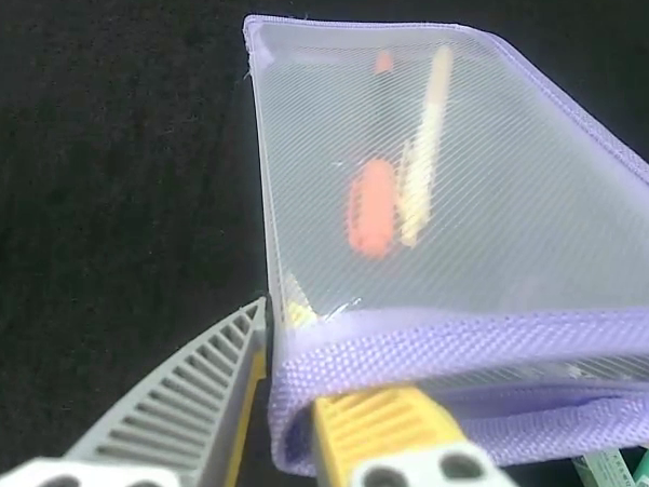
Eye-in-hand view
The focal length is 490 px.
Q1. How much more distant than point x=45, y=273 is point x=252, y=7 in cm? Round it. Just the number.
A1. 4

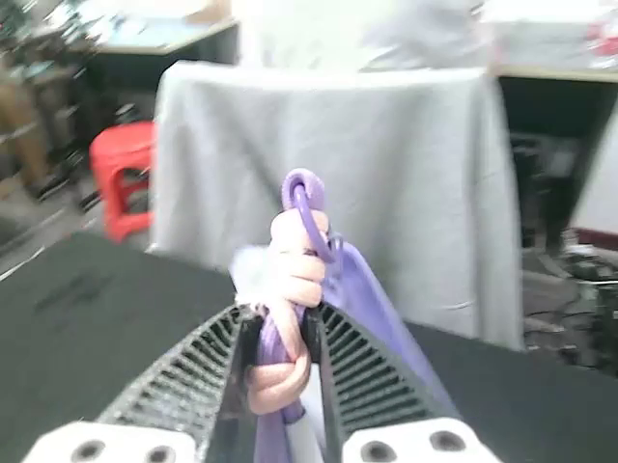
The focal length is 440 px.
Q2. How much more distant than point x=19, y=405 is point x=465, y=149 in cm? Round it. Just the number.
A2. 12

